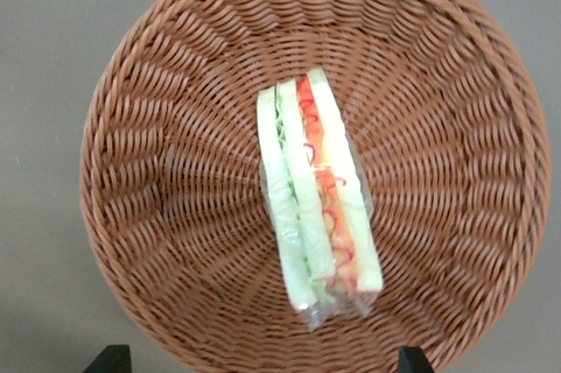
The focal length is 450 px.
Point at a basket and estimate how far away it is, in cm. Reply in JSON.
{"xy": [159, 156], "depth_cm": 32.4}
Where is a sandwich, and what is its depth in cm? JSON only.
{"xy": [315, 203], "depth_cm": 23.4}
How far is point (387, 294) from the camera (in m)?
0.335
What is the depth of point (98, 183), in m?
0.284
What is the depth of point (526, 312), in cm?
35.1
